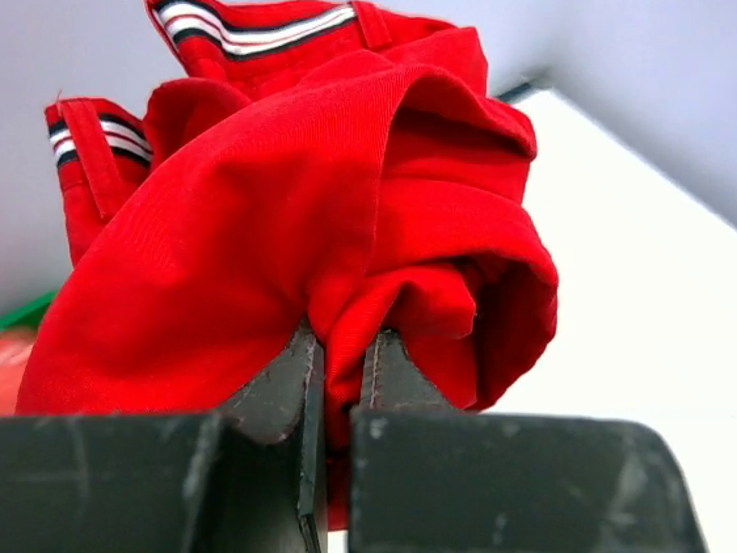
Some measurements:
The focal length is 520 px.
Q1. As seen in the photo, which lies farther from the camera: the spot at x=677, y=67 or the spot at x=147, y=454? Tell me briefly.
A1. Farther: the spot at x=677, y=67

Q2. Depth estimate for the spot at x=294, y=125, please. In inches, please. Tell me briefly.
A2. Around 4.6 in.

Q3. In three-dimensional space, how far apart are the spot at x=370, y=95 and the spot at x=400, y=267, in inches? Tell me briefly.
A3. About 1.6 in.

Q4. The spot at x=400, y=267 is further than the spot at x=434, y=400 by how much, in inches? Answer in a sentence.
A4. The spot at x=400, y=267 is 1.6 in farther back.

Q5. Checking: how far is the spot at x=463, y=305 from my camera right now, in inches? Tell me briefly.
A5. Close to 5.0 in.

